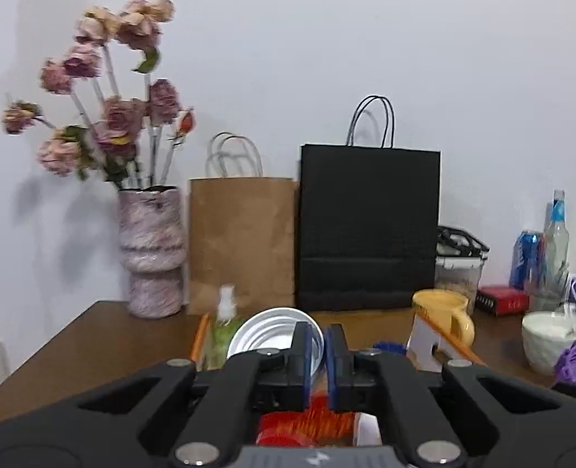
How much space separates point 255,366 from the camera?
0.099 metres

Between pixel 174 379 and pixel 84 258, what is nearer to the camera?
pixel 174 379

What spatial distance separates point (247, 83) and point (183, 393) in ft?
2.577

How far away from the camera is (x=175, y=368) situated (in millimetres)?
94

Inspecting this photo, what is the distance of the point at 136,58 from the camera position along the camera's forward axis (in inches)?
30.73

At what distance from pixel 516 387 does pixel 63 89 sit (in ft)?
2.522

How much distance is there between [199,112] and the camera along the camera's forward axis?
0.803m

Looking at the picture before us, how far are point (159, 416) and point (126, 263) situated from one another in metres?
0.708

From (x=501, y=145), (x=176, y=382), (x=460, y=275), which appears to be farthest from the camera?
(x=501, y=145)

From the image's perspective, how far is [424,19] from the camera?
770mm

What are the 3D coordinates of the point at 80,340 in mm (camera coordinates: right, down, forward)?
(-356, 179, 627)

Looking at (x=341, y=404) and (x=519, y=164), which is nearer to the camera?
(x=341, y=404)

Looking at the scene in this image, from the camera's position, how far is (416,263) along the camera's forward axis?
0.735 metres

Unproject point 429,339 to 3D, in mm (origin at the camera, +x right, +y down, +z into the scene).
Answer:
(205, 155, 566)

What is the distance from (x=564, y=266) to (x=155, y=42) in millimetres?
937

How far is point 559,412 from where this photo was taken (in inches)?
2.41

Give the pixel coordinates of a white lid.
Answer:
(267,333)

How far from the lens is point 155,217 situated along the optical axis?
28.12 inches
